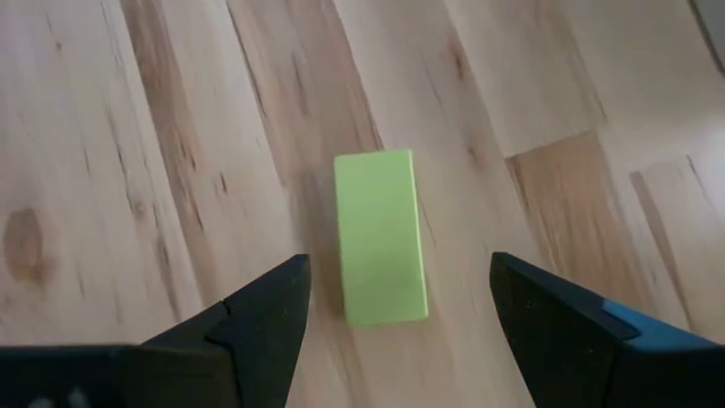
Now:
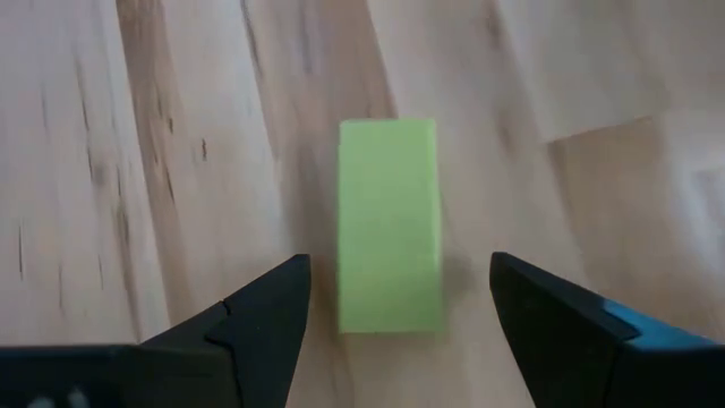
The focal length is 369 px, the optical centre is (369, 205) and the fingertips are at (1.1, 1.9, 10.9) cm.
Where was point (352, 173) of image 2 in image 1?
[348, 199]
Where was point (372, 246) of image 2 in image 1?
[367, 254]
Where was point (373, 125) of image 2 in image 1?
[362, 157]
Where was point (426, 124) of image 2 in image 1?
[406, 154]
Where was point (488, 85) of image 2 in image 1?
[457, 113]
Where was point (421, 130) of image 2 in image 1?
[403, 160]
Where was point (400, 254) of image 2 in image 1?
[390, 258]
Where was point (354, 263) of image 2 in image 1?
[353, 266]
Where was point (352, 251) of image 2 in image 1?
[352, 257]
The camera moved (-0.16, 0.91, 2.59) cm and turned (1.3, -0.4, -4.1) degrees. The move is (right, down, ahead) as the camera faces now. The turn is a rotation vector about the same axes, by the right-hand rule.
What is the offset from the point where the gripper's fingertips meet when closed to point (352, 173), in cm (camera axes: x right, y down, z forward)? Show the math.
In image 1: (348, 199)
Lens distortion: small
Without the rotation = (348, 199) rotated by (-1.3, 0.4, 4.1) degrees = (351, 206)
Parallax in y = 206 - 173 = 33 px
Pixels from centre = 206 - 205 = 1 px
Depth = (focal length * move down - pixels from centre * move ahead) / parallax = (369 * 0.91 - 1 * 2.59) / 33 = (335.79 - 2.59) / 33 = 333.2 / 33 = 10.1 cm
Right of the camera = (x - centre x) * depth / focal length = (352 - 369) * 10.1 / 369 = -0.5 cm
Down from the camera = (y - centre y) * depth / focal length = (173 - 205) * 10.1 / 369 = -0.9 cm
From the fingertips = (right, down, depth) - fingertips = (-0.5, -0.9, 10.1) - (1.1, 1.9, 10.9) = (-1.6, -2.8, -0.8) cm
Would the fingertips close on that exact spot? no
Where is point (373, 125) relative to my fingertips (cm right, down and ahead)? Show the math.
In image 1: (362, 157)
Lens distortion: small
Without the rotation = (362, 157) rotated by (-1.3, 0.4, 4.1) degrees = (368, 165)
Parallax in y = 165 - 125 = 40 px
Pixels from centre = 165 - 205 = -40 px
Depth = (focal length * move down - pixels from centre * move ahead) / parallax = (369 * 0.91 - (-40) * 2.59) / 40 = (335.79 - (-103.6)) / 40 = 439.39 / 40 = 11.0 cm
Right of the camera = (x - centre x) * depth / focal length = (373 - 369) * 11.0 / 369 = 0.1 cm
Down from the camera = (y - centre y) * depth / focal length = (125 - 205) * 11.0 / 369 = -2.4 cm
From the fingertips = (right, down, depth) - fingertips = (0.1, -2.4, 11.0) - (1.1, 1.9, 10.9) = (-1.0, -4.3, 0.1) cm
Would the fingertips close on that exact spot? no
